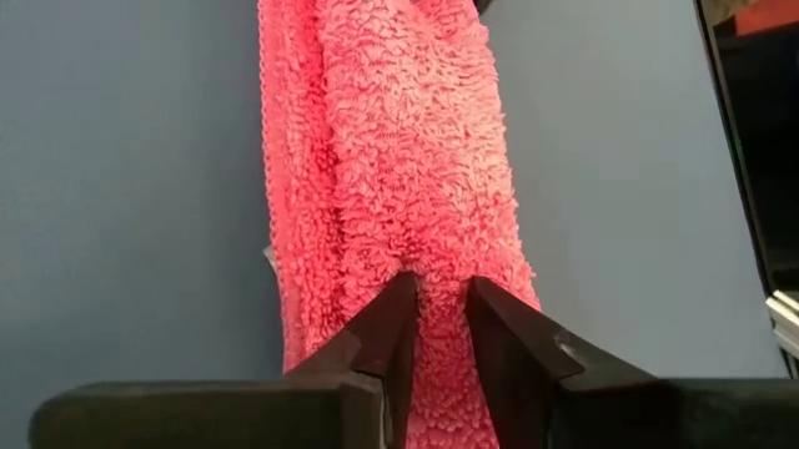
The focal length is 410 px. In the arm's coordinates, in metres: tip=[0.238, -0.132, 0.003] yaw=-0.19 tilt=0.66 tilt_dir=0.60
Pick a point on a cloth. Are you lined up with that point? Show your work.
Cloth: at (440, 327)
Going straight down, the gripper lands at: (440, 299)
Error right in the picture ~ -0.003 m
Error up in the picture ~ -0.008 m
Picture right, in the arm's axes = (cos(yaw), sin(yaw)) = (cos(-0.19), sin(-0.19)) = (0.982, -0.189)
Picture up, in the arm's axes = (-sin(yaw), cos(yaw)) = (0.189, 0.982)
Move = error right * picture right + error up * picture up = -0.003 * (0.982, -0.189) + (-0.008) * (0.189, 0.982) = (-0.004, -0.007) m
New position = tip + move = (0.238, -0.132) + (-0.004, -0.007) = (0.234, -0.139) m
Distance to move = sqrt((-0.004)**2 + (-0.007)**2) = 0.008 m
Lined up (within 0.02 m)? 0.008 < 0.02, so yes
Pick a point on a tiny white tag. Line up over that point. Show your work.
Tiny white tag: at (267, 256)
Going straight down, the gripper lands at: (440, 299)
Error right in the picture ~ -0.041 m
Error up in the picture ~ 0.011 m
Picture right, in the arm's axes = (cos(yaw), sin(yaw)) = (cos(-0.19), sin(-0.19)) = (0.982, -0.189)
Picture up, in the arm's axes = (-sin(yaw), cos(yaw)) = (0.189, 0.982)
Move = error right * picture right + error up * picture up = -0.041 * (0.982, -0.189) + 0.011 * (0.189, 0.982) = (-0.038, 0.019) m
New position = tip + move = (0.238, -0.132) + (-0.038, 0.019) = (0.200, -0.113) m
Distance to move = sqrt((-0.038)**2 + 0.019**2) = 0.042 m
Lined up to begin with (within 0.02 m)? 0.042 >= 0.02, so no
